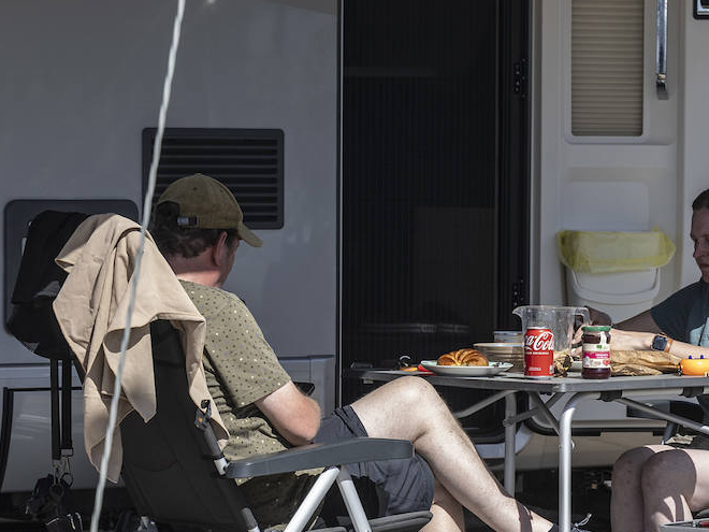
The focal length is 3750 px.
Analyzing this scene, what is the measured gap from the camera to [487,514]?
8.62 m

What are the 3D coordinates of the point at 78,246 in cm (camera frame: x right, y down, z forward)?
(-58, -4, 797)

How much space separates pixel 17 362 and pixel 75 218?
1.53 meters

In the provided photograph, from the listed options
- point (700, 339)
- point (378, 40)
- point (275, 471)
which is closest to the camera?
point (275, 471)

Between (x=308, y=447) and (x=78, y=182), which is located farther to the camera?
(x=78, y=182)

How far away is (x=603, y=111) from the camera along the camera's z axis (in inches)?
442

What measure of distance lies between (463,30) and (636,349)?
302 cm

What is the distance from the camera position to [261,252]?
34.9 ft

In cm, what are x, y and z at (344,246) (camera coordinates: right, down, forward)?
(-3, -6, 1157)

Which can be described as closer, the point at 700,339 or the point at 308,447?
the point at 308,447

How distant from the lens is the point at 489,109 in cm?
1185

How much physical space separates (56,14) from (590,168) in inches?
72.3

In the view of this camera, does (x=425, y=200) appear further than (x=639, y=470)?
Yes

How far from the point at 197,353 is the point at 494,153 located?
13.5ft

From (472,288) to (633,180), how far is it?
97 cm

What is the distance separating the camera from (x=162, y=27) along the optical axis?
34.0 feet

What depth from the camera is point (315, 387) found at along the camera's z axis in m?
10.6

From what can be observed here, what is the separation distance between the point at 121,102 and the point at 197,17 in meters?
0.38

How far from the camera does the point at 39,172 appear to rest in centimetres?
1012

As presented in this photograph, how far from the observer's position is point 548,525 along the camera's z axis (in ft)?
28.6

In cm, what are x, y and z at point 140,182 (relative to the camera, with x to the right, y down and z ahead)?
(-59, -23, 1037)

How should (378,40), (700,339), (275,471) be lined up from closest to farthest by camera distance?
(275,471)
(700,339)
(378,40)

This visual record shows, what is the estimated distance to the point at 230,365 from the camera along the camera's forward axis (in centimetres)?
815
